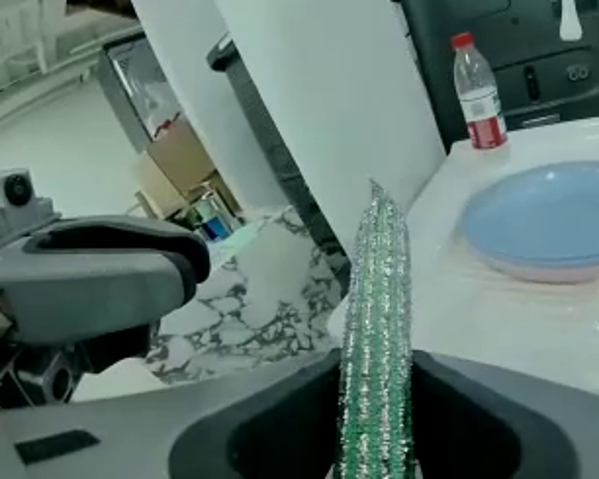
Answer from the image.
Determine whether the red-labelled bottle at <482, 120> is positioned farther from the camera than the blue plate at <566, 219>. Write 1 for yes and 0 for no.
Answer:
1
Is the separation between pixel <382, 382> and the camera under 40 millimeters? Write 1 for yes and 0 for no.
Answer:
0
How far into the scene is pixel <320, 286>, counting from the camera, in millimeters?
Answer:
About 782 millimeters.
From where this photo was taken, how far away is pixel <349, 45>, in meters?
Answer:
About 0.396 meters.
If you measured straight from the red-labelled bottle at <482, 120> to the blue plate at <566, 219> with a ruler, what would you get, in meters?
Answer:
About 0.210 meters.
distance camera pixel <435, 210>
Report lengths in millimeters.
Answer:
About 408 millimeters.
